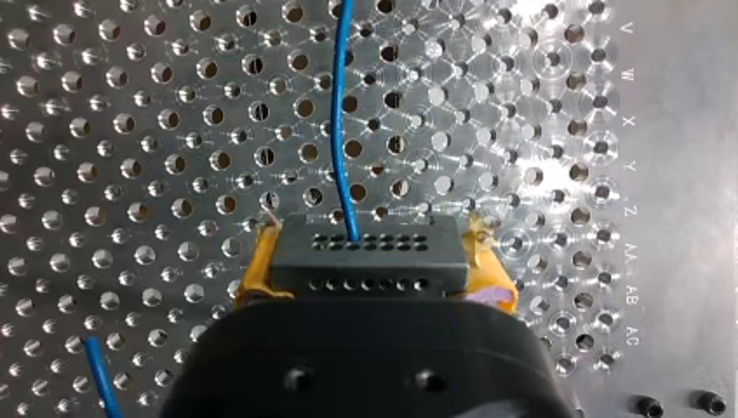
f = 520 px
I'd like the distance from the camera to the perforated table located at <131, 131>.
23.4 cm
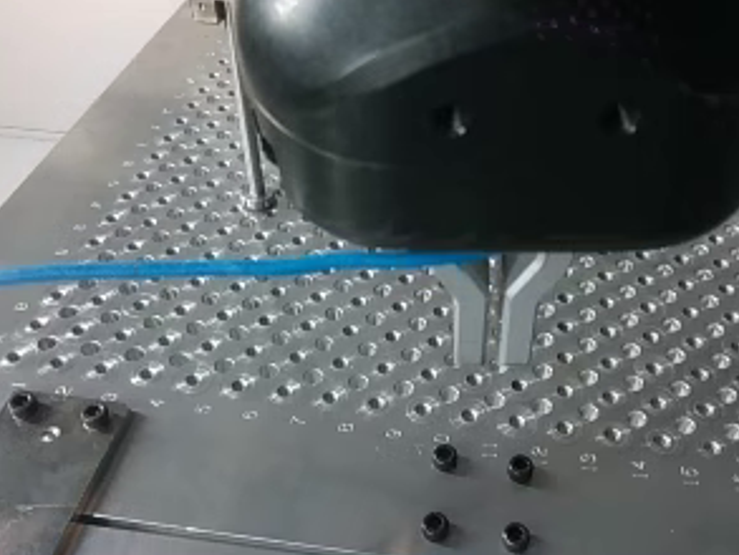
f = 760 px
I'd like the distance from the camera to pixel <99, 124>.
49.5 cm
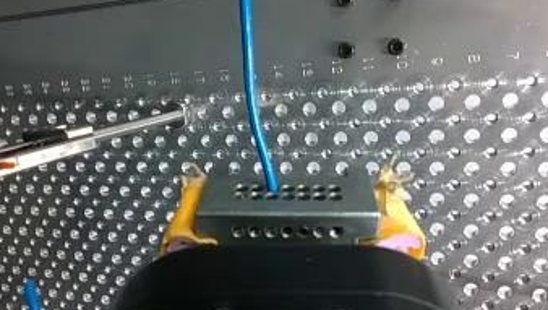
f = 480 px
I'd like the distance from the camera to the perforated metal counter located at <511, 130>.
28.0 cm
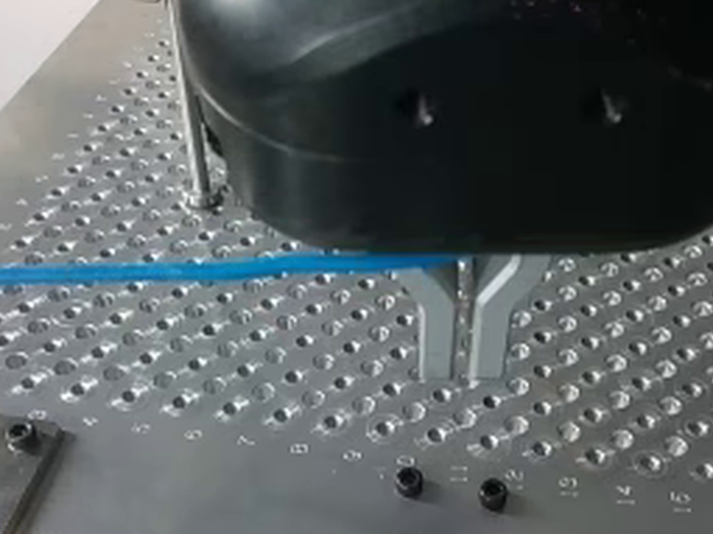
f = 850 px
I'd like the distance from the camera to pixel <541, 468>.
31.0 cm
